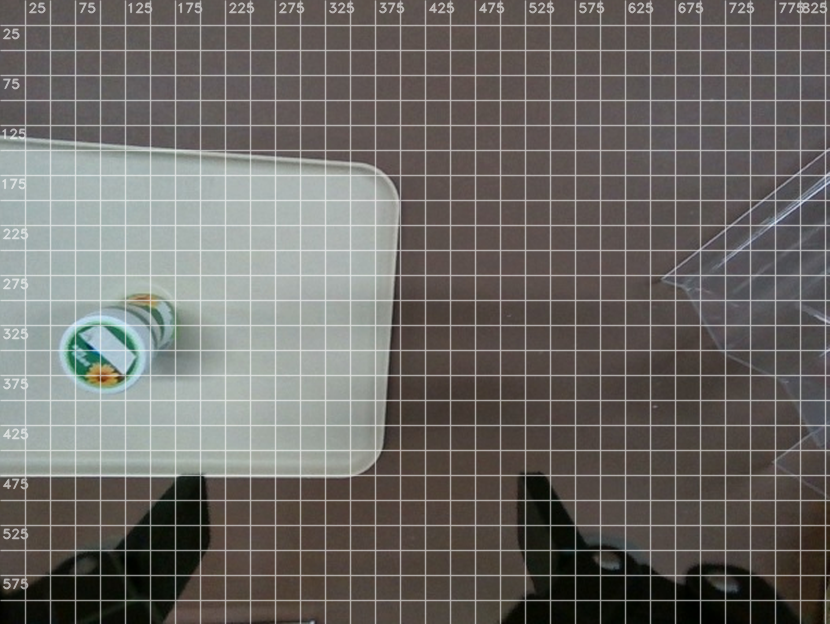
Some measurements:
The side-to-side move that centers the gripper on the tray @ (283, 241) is 0.085 m left.
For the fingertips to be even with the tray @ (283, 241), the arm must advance 0.280 m.
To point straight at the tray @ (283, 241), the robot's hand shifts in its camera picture up.
